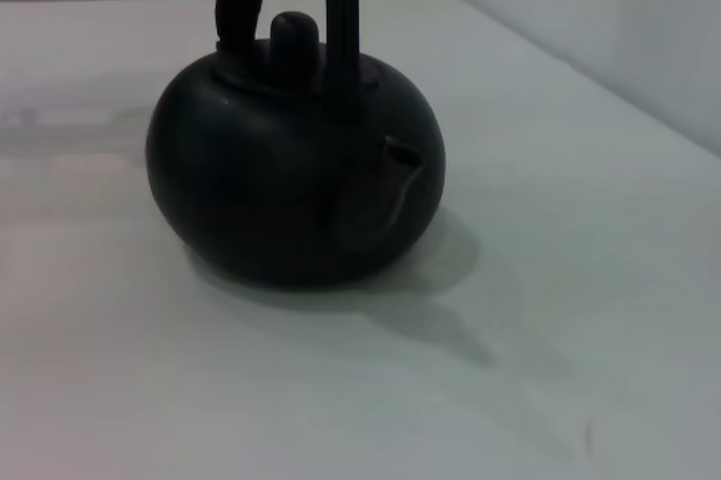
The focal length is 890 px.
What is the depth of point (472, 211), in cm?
48.0
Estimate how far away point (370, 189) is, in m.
0.35
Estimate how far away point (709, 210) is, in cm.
50.2
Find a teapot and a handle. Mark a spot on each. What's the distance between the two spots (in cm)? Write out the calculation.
Teapot: pixel (296, 172), depth ≈ 35.0 cm
Handle: pixel (342, 11), depth ≈ 34.2 cm
Gap in the image plane ≈ 6.3 cm
Depth gap = 35.0 - 34.2 = 0.8 cm
Distance = √(gap in the image plane² + depth gap²) = √(6.3² + 0.8²) = 6.4 cm
